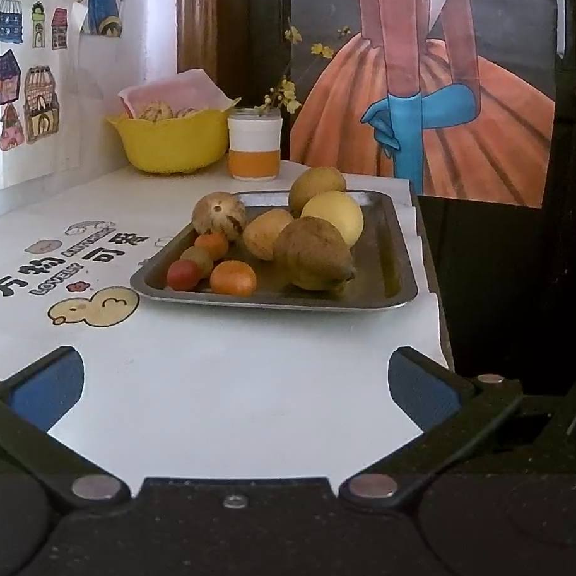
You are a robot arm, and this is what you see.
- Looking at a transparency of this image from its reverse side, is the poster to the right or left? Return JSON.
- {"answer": "left"}
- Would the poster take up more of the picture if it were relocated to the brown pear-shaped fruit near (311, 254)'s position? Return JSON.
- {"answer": "yes"}
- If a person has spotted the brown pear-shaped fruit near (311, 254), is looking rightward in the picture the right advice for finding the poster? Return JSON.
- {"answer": "yes"}
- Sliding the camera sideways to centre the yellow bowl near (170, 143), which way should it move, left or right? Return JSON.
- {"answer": "left"}
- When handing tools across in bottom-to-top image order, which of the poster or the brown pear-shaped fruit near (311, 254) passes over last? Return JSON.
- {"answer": "the poster"}
